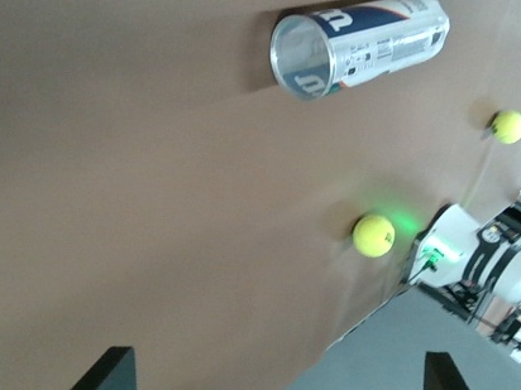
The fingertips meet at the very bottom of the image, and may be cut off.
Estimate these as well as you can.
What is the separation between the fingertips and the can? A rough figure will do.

approx 31 centimetres

